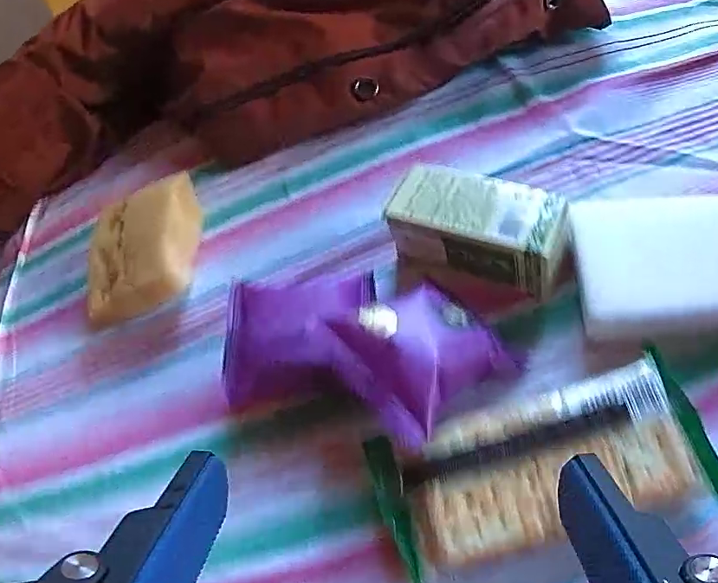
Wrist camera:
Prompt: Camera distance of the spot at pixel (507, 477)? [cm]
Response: About 15.2 cm from the camera.

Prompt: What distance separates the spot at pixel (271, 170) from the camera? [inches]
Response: Roughly 11.7 in.

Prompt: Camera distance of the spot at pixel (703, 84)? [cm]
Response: It's 24.8 cm away.

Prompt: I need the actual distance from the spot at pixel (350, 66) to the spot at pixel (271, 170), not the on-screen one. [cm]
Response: roughly 7.7 cm

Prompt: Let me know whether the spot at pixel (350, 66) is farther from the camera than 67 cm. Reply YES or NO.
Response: NO

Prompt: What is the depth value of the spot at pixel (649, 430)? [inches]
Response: Around 5.7 in.

